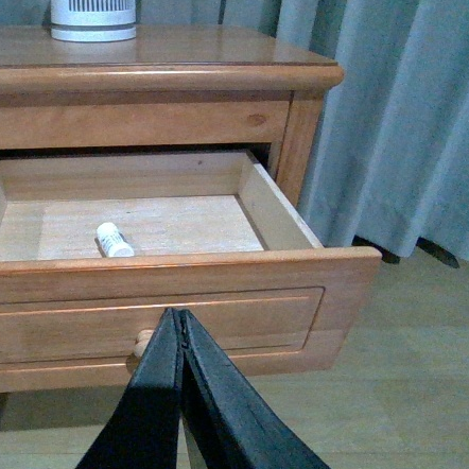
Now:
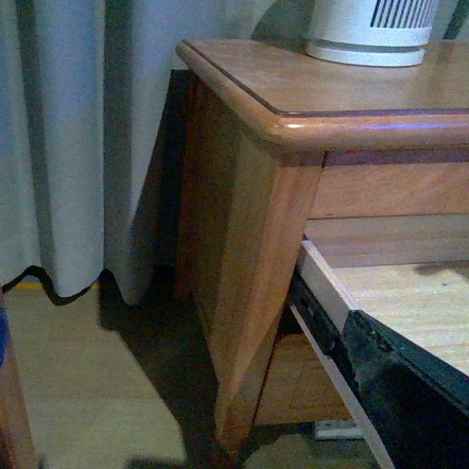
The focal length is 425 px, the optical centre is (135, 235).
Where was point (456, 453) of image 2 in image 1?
on the gripper
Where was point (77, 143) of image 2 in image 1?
hidden
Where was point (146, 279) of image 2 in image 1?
hidden
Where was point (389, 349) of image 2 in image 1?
on the gripper
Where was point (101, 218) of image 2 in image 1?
hidden
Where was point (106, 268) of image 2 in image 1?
hidden
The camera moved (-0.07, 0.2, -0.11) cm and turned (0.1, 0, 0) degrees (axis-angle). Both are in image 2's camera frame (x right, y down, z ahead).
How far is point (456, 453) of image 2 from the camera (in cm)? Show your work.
Match in image 1: it moves with the camera, so can't triangulate
Depth by eye ≈ 7.1 cm
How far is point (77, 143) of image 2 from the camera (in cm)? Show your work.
Match in image 1: hidden, so can't triangulate
Depth by eye ≈ 70.4 cm
